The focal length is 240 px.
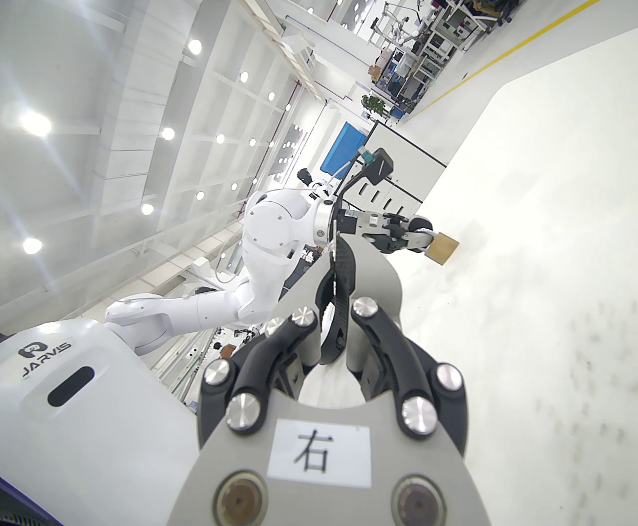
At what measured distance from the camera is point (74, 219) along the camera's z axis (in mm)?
2939

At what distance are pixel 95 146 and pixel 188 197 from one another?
6.497 ft

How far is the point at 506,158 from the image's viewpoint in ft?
1.185

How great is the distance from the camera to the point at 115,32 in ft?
7.411

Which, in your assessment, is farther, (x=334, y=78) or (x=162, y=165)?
(x=334, y=78)

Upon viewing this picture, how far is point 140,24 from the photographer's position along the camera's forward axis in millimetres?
2375

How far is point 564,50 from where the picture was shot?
1450mm

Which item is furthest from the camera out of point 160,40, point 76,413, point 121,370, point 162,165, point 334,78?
point 334,78

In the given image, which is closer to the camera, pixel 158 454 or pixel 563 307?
pixel 563 307

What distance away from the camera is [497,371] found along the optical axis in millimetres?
214

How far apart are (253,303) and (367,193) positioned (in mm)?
1799

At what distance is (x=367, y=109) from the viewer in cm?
606.9

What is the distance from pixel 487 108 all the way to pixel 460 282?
43.3 centimetres

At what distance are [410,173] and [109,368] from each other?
7.294 feet

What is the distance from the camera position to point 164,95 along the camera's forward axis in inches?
123.91

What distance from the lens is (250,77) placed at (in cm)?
461.0

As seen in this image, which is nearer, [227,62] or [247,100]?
[227,62]

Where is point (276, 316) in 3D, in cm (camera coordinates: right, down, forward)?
(-1.6, 2.4, 8.7)

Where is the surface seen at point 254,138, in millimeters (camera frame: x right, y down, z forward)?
(-1579, -2744, 5712)

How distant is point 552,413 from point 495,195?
0.293m

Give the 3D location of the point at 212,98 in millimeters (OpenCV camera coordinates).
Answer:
(-1872, -2637, 3988)

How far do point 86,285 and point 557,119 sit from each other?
527.0cm

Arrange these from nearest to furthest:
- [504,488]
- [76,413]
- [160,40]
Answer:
1. [504,488]
2. [76,413]
3. [160,40]
